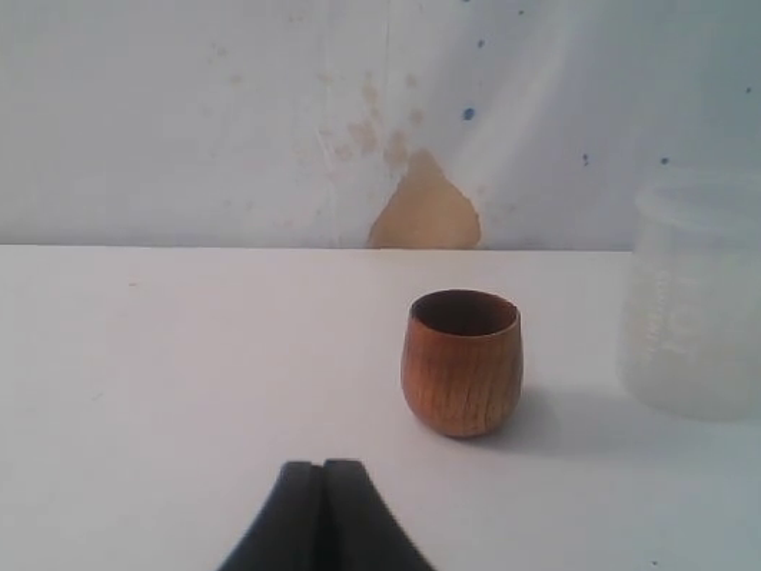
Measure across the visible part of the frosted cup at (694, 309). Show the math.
Real span ≈ 16.1 cm
Edge pixels: (694, 172), (694, 417)
Span in pixels = 417 - 172 = 245 px
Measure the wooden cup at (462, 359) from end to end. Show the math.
Real span ≈ 9.6 cm
Edge pixels: (462, 291), (462, 437)
Span in pixels = 437 - 291 = 146 px
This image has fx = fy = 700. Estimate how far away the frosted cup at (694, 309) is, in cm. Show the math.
Depth = focal length × real span / span in pixels = 700 × 16.1 / 245 = 46.0 cm
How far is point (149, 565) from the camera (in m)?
0.36
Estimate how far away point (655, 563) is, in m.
0.36
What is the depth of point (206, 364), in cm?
54.1
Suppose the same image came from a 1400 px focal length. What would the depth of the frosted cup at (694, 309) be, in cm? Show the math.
Depth = focal length × real span / span in pixels = 1400 × 16.1 / 245 = 92.0 cm
